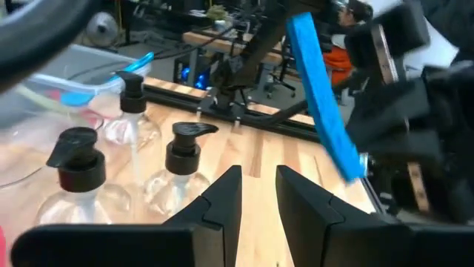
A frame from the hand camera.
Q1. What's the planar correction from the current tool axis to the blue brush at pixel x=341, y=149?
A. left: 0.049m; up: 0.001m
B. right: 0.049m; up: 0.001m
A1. B

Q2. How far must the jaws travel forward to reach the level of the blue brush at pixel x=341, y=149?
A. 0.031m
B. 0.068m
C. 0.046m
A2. A

